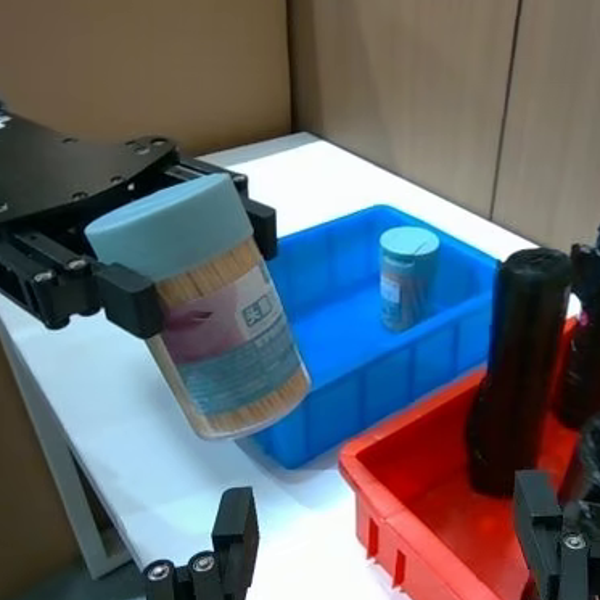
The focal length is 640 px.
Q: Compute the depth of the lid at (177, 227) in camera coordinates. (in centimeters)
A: approx. 18.5 centimeters
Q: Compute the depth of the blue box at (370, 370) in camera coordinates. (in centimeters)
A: approx. 42.2 centimeters
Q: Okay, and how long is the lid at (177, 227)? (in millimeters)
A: approx. 45 millimeters
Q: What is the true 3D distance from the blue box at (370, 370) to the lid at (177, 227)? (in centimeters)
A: approx. 25.3 centimeters
